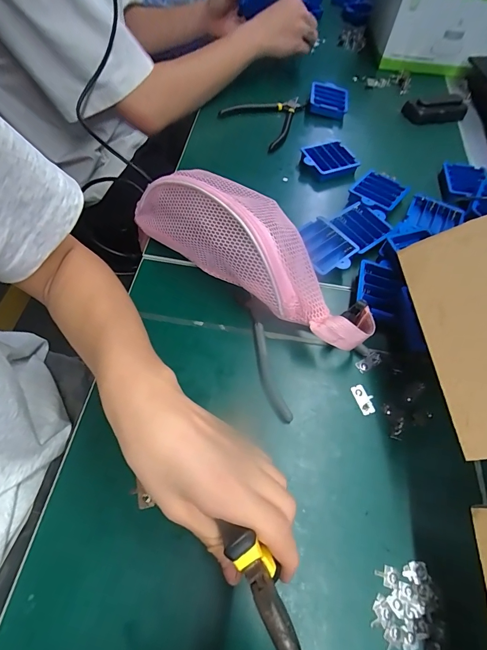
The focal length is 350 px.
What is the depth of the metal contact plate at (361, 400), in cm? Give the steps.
Edge pixels: (357, 385), (371, 414)
Physical size across the view ~ 3.3 cm
Size in pixels = sqrt((371 - 357)**2 + (414 - 385)**2) = 32 px
Distance = focal length * physical size / size in pixels = 350 * 3.3 / 32 = 36.1 cm
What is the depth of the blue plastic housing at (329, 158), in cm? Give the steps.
Edge pixels: (300, 164), (351, 154)
Physical size across the view ~ 7.7 cm
Size in pixels = sqrt((351 - 300)**2 + (164 - 154)**2) = 52 px
Distance = focal length * physical size / size in pixels = 350 * 7.7 / 52 = 51.8 cm
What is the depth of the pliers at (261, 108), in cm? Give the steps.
Edge pixels: (221, 109), (278, 148)
Physical size across the view ~ 11.2 cm
Size in pixels = sqrt((278 - 221)**2 + (148 - 109)**2) = 69 px
Distance = focal length * physical size / size in pixels = 350 * 11.2 / 69 = 56.8 cm
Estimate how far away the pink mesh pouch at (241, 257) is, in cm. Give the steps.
Edge pixels: (146, 187), (374, 330)
Physical size across the view ~ 29.5 cm
Size in pixels = sqrt((374 - 146)**2 + (330 - 187)**2) = 269 px
Distance = focal length * physical size / size in pixels = 350 * 29.5 / 269 = 38.4 cm
